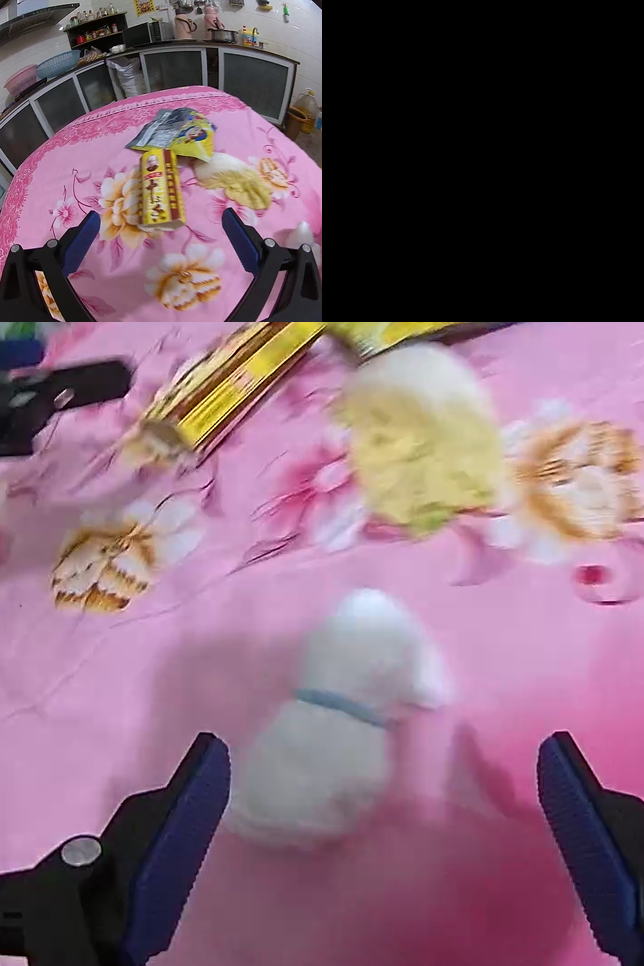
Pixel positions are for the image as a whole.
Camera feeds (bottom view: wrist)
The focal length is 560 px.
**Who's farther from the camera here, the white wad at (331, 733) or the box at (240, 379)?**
The box

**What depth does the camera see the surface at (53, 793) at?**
21.0 centimetres

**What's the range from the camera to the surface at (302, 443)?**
29.1 centimetres

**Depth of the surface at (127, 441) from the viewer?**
35.6 centimetres

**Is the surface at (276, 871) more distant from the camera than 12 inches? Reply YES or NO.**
NO

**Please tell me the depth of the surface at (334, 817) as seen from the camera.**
15.0 centimetres

